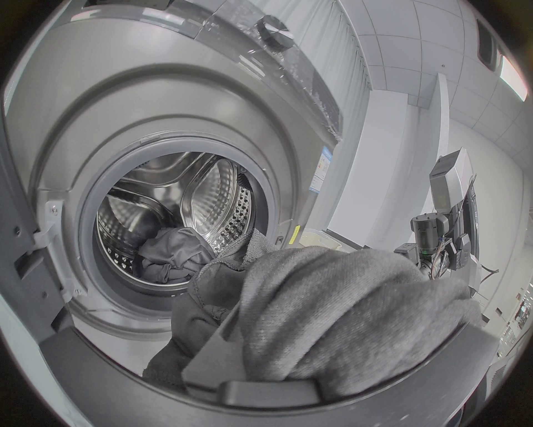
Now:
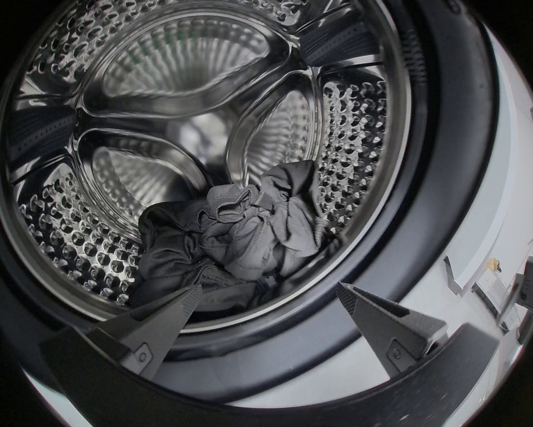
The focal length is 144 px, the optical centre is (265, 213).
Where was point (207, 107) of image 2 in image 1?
[168, 177]
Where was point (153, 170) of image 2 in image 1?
[137, 209]
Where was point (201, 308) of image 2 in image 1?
[172, 274]
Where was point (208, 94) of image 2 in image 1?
[169, 170]
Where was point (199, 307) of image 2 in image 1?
[171, 273]
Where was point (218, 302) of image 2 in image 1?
[179, 271]
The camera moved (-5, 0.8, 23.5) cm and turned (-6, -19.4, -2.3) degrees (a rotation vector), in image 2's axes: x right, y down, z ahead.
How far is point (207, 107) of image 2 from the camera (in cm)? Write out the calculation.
Same point in image 1: (168, 177)
Lens distortion: too large to triangulate
Depth by eye: about 17.4 cm
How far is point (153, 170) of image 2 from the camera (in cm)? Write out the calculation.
Same point in image 1: (137, 209)
Lens distortion: too large to triangulate
Depth by eye: about 19.7 cm
